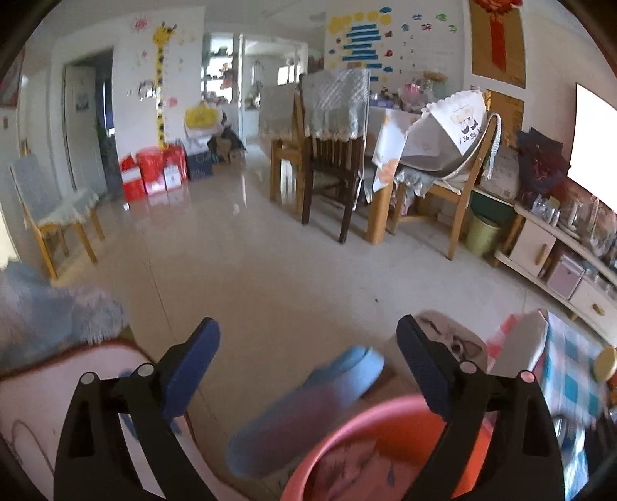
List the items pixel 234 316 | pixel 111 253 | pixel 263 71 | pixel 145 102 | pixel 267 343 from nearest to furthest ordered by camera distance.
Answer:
pixel 267 343, pixel 234 316, pixel 111 253, pixel 145 102, pixel 263 71

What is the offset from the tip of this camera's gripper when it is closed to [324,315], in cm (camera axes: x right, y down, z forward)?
(5.7, 20.9, 80.2)

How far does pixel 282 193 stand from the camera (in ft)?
6.515

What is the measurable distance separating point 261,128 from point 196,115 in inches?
54.74

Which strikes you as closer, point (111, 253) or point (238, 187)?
point (111, 253)

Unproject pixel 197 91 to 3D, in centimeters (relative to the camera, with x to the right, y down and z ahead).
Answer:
(-134.8, -196.1, 210.6)

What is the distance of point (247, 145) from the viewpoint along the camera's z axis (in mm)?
3712

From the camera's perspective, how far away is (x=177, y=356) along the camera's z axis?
0.075 metres

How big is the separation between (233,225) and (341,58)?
6.390 feet

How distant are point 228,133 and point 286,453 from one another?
329.6 cm

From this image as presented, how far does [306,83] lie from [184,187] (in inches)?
70.80

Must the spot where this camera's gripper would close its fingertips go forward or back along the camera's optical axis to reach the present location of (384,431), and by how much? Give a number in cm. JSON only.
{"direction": "forward", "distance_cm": 10.1}

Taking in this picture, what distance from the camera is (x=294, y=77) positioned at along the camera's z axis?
354.7 cm

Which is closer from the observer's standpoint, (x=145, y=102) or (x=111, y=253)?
(x=111, y=253)

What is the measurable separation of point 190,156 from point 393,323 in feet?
8.409

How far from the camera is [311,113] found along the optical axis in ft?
3.416

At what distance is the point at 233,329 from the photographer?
0.857m

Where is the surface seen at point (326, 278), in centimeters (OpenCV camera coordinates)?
(7.6, 11.1, 111.7)

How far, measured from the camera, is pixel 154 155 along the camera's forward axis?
1.908 meters

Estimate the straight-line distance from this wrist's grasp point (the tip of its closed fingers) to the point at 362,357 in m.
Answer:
0.202

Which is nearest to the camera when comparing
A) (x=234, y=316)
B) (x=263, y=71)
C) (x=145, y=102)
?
(x=234, y=316)

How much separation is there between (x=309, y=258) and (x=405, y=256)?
554mm

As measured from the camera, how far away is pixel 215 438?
0.500m

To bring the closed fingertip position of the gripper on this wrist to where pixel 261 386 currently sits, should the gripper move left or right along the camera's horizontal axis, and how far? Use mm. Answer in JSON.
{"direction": "left", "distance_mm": 156}

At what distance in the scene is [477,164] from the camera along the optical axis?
36.60 inches

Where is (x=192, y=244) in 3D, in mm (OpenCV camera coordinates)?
(-721, -64, 1325)

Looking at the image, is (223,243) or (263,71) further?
(263,71)
